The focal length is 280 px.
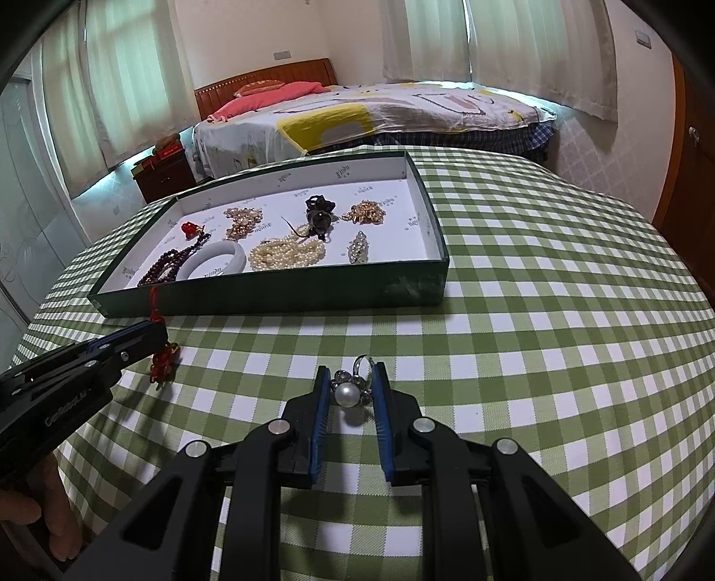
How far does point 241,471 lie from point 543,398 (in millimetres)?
138

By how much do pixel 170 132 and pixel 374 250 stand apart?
2.478m

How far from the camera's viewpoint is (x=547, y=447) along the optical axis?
3.63 inches

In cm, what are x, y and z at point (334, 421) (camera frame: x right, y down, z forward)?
(-0.7, 5.5, 12.3)

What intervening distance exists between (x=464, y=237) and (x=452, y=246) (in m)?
0.020

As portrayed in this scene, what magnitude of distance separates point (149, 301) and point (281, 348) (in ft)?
0.411

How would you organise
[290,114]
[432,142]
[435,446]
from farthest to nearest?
[432,142] → [290,114] → [435,446]

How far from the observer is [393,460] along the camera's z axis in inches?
2.59

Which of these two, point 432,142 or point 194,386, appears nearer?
point 194,386

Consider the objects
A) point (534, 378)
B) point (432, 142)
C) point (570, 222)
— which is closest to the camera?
point (534, 378)

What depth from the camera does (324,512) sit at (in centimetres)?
9.3

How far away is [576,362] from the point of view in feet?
0.383

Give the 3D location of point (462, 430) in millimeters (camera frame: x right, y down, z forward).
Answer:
(52, 57, 110)

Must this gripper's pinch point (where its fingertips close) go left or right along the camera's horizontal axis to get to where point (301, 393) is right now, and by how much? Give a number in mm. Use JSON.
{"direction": "left", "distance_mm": 26}

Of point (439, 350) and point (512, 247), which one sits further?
point (512, 247)

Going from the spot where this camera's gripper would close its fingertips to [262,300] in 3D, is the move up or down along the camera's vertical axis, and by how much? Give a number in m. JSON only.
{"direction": "up", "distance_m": 0.041}

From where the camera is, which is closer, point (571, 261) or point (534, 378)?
point (534, 378)

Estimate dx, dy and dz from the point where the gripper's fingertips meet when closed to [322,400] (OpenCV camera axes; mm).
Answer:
(-11, -3, -35)

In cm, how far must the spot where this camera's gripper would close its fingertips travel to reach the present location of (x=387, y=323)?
4.5

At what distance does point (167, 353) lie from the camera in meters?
0.150

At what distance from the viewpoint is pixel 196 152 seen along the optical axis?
1765 millimetres

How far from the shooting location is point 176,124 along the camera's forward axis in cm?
155.8

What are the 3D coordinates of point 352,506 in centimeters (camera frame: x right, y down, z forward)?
(0.1, 8.5, 9.4)

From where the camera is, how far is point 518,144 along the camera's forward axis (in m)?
0.855

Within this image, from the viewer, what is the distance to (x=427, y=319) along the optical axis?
15.7 cm

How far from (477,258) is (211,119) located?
2317mm

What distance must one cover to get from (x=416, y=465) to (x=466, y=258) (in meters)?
0.164
